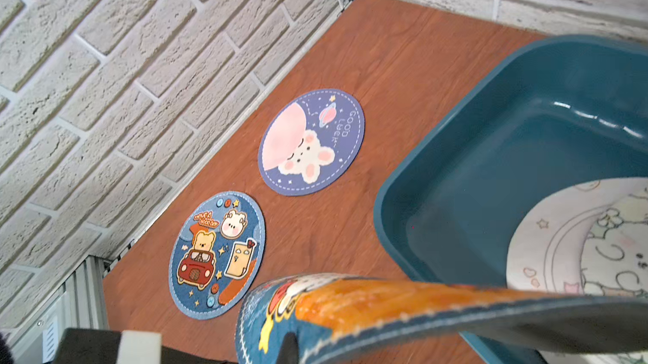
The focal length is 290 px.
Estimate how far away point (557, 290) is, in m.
0.233
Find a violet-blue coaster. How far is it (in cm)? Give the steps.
Pixel: (314, 137)
Edge pixels: (275, 190), (348, 94)
Size in the image = sqrt((348 - 275)^2 + (190 - 94)^2) = 121 px
True size: about 17.5 cm
Distance from the camera = focal length * true size / size in the image = 290 * 17.5 / 121 = 41.9 cm
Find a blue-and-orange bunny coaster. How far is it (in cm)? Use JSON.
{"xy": [220, 244], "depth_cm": 43.9}
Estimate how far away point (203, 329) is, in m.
0.393
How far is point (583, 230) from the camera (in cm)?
23.8
